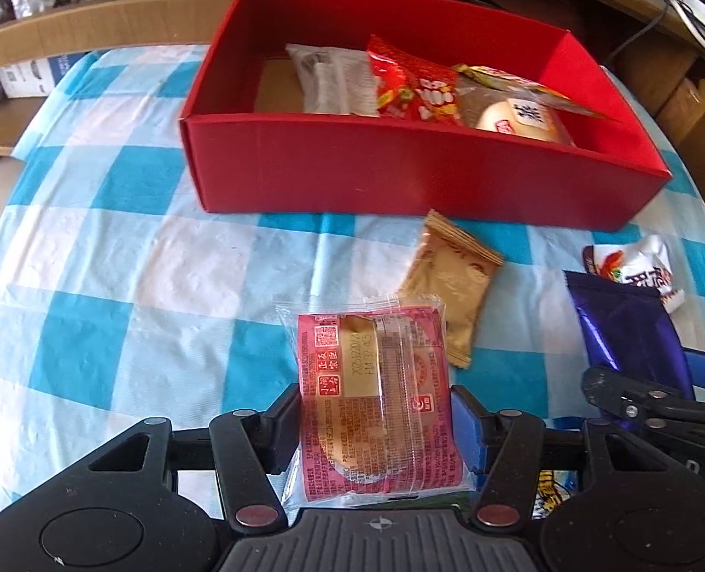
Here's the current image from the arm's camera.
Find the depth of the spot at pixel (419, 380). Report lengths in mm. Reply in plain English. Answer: Close to 143 millimeters.
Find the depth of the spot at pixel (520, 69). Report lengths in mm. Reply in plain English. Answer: Close to 322 millimeters.
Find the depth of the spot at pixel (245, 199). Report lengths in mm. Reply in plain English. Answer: Close to 214 millimeters.
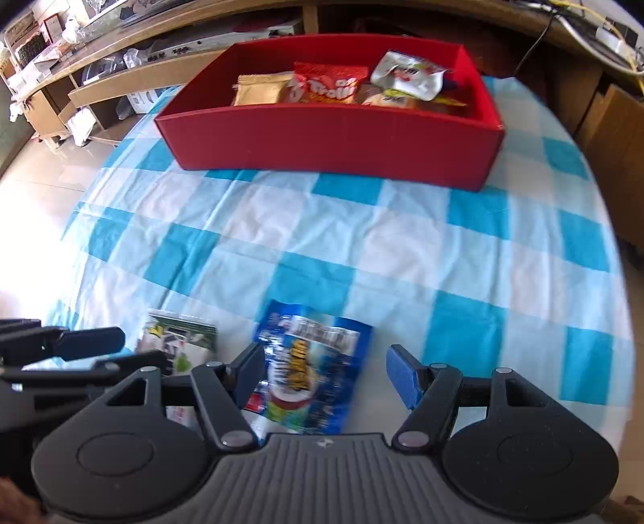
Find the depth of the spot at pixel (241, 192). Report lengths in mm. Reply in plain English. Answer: Close to 245 millimeters.
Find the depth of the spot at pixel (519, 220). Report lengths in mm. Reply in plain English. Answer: Close to 208 millimeters.
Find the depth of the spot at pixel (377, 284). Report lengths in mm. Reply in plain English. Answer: Close to 198 millimeters.
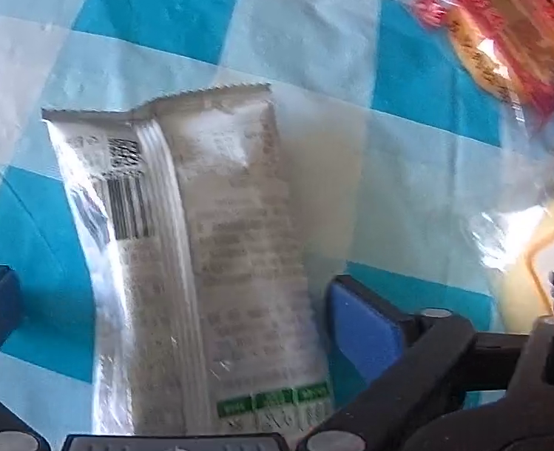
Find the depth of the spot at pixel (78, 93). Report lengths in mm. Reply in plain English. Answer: Close to 173 millimeters.
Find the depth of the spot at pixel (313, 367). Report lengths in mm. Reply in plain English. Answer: Close to 141 millimeters.
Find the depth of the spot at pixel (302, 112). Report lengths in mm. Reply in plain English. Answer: Close to 187 millimeters.
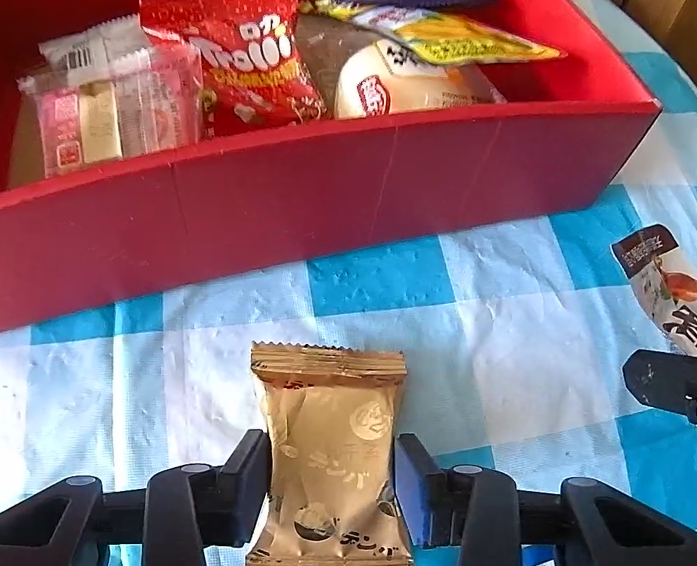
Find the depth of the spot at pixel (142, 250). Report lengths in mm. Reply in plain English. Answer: Close to 164 millimeters.
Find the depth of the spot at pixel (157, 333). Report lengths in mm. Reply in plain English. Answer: Close to 183 millimeters.
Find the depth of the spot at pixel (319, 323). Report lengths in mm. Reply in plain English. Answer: Close to 192 millimeters.
